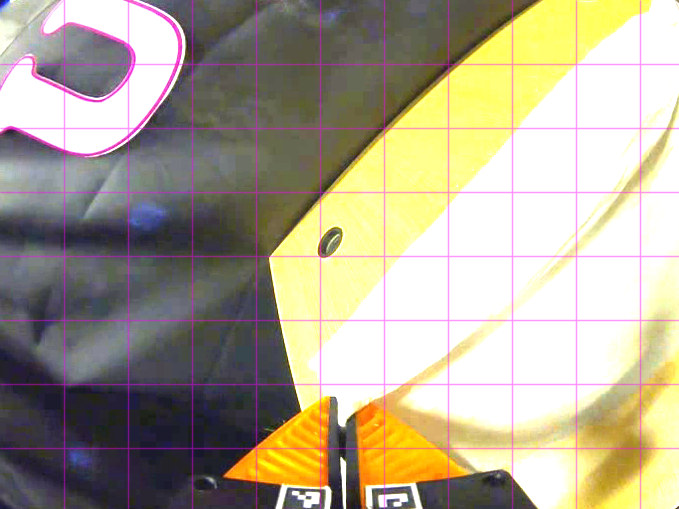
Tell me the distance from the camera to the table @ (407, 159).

approx. 44.5 cm

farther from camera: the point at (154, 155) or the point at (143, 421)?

the point at (143, 421)

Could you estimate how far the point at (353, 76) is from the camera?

approx. 43.2 cm

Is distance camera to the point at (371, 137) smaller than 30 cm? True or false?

false

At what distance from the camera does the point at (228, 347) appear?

approx. 59.0 cm

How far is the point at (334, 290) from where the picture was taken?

approx. 41.3 cm

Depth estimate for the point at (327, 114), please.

approx. 46.7 cm

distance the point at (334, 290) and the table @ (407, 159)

approx. 24.1 cm

